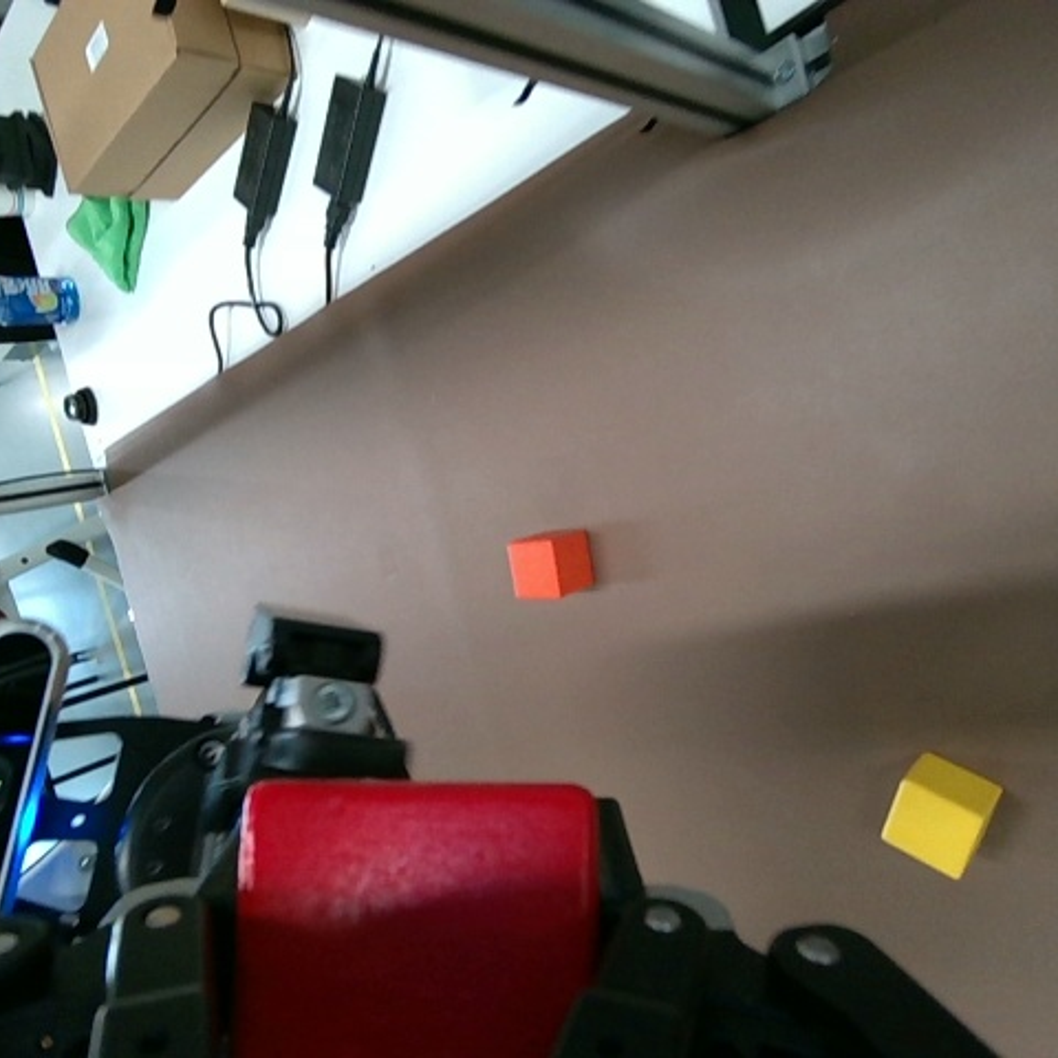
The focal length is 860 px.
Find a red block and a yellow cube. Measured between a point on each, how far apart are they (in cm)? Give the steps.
Red block: pixel (417, 904), depth ≈ 11.6 cm
Yellow cube: pixel (940, 814), depth ≈ 52.8 cm
Offset in the image plane ≈ 31.2 cm
Depth offset = 52.8 - 11.6 = 41.2 cm
Total distance = sqrt(offset in the image plane^2 + depth offset^2) = sqrt(31.2^2 + 41.2^2) = 51.7 cm
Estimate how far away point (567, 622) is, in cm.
77.4
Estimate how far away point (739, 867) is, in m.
0.699
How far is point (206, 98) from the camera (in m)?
0.862
